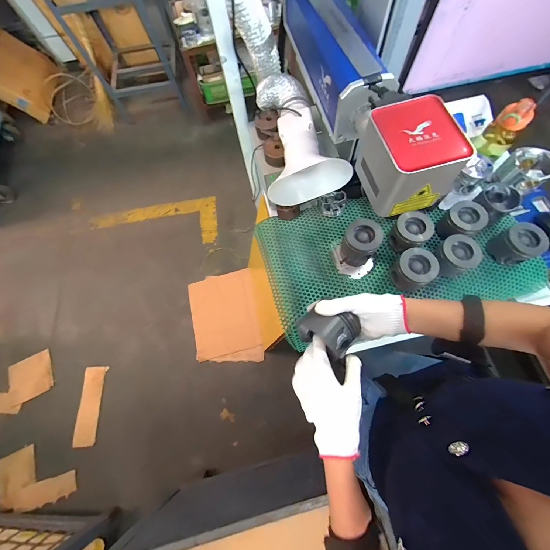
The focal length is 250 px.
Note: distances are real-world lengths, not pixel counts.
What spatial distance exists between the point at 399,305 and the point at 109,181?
7.284 feet

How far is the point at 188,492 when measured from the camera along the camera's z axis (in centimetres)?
93.0

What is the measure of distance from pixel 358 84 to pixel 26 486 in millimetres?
2080

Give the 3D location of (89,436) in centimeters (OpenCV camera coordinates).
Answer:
(-94.7, 82.6, 129.8)

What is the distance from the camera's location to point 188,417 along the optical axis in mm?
1331

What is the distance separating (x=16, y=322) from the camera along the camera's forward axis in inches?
61.30

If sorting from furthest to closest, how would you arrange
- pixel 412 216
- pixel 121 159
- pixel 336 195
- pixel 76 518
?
pixel 121 159
pixel 76 518
pixel 336 195
pixel 412 216

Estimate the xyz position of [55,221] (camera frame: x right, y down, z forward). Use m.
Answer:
(-1.575, -0.385, 1.819)

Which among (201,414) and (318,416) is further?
(201,414)

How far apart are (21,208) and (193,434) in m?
2.02

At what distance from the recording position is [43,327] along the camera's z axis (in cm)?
151.2

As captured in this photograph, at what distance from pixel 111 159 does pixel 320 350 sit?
2243mm

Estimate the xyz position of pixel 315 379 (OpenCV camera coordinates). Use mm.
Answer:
(65, 168, 407)

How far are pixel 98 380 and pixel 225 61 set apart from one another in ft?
5.16

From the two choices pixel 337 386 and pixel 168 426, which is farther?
pixel 168 426

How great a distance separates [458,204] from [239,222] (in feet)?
4.19

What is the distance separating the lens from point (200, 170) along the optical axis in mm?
1902

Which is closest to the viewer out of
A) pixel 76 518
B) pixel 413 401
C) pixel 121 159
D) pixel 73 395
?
pixel 413 401

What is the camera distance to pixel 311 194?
2.067ft

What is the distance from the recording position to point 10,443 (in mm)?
1326

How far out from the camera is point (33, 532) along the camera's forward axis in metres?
1.02

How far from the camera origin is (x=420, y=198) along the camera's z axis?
0.38 m
